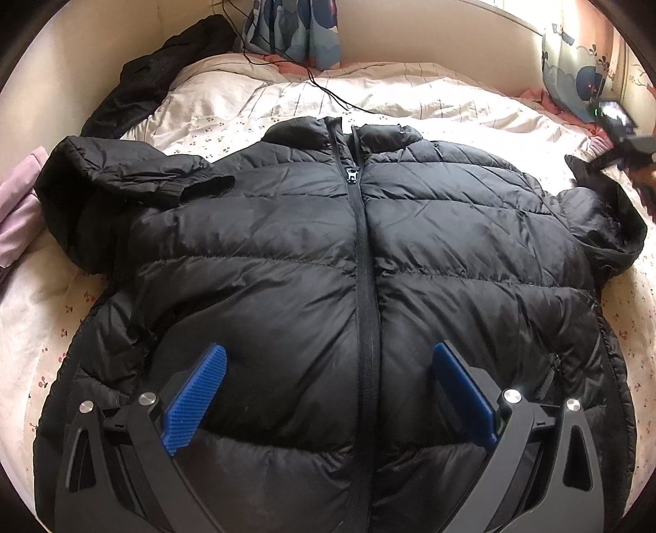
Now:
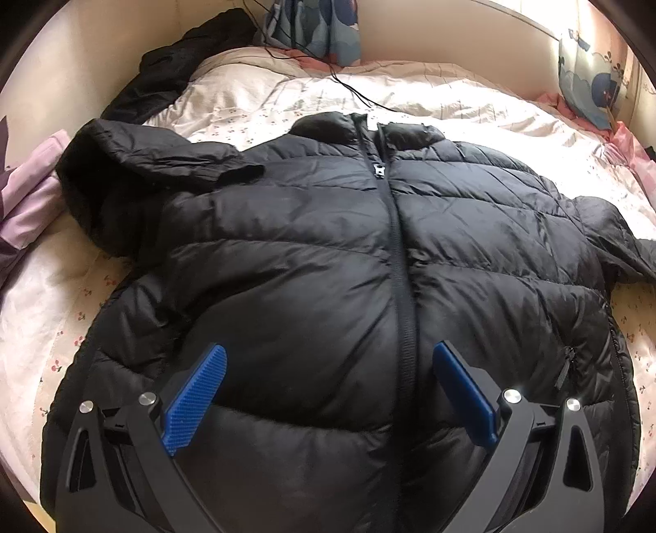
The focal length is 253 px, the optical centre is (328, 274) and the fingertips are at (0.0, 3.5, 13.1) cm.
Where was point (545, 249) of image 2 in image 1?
[527, 250]
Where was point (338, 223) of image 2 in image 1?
[299, 234]
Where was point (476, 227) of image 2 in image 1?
[451, 230]
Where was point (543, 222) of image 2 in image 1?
[525, 221]
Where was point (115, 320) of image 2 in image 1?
[92, 336]
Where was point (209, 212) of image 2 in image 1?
[173, 229]
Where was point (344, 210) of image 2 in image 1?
[308, 220]
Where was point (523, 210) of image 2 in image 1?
[504, 209]
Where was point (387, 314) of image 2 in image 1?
[348, 329]
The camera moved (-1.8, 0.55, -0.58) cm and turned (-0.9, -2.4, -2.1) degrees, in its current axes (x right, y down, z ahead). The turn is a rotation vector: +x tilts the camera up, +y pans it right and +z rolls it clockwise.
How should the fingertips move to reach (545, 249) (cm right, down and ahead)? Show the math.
Match in image 1: (527, 250)
Lens distortion: too large to triangulate
Depth: about 16.3 cm
Right of the camera: about 19.3 cm
Down from the camera: about -2.2 cm
Offset = (right, down, depth) - fingertips = (19.3, -2.2, 16.3) - (0.0, 3.5, 13.1) = (19.3, -5.7, 3.2) cm
Between the fingers? no
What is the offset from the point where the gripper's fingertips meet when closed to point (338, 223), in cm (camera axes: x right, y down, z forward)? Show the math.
Match in image 1: (299, 234)
Lens distortion: small
With the camera's turn undone = (299, 234) rotated by (0.9, 2.4, 2.1) degrees = (311, 229)
Disparity in x = 311 - 338 = -27 px
Pixels from centre = 311 - 328 = -17 px
Depth = (focal length * move right - pixels from centre * move ahead) / disparity = (253 * (-1.8) - (-17) * (-0.58)) / (-27) = (-455.4 - 9.86) / (-27) = -465.26 / (-27) = 17.2 cm
Right of the camera: about 0.6 cm
Down from the camera: about -3.6 cm
Offset = (right, down, depth) - fingertips = (0.6, -3.6, 17.2) - (0.0, 3.5, 13.1) = (0.6, -7.1, 4.1) cm
Between the fingers? no
